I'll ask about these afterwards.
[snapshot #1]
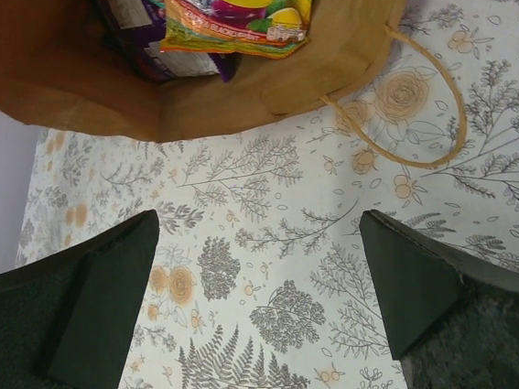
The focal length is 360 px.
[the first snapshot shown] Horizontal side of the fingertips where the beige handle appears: right
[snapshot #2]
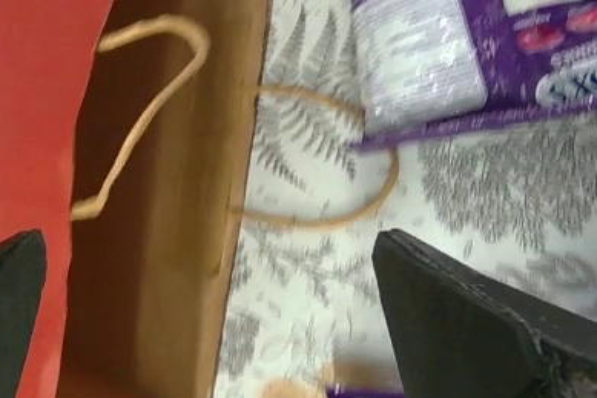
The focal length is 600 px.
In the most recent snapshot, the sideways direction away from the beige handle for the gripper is right.
